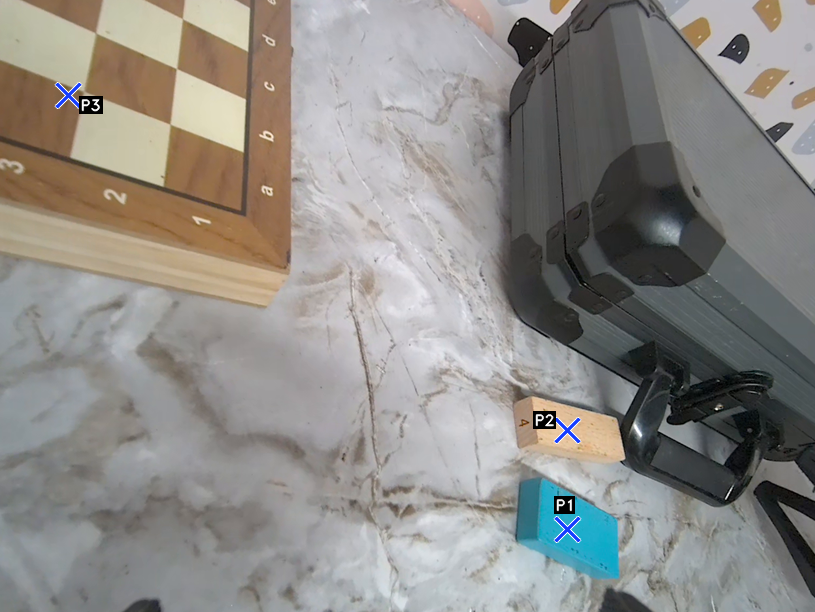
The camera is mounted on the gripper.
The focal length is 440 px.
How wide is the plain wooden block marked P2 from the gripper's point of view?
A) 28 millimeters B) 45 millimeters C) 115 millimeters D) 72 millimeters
A
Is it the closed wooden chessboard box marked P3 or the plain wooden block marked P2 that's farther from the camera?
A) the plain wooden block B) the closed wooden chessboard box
A
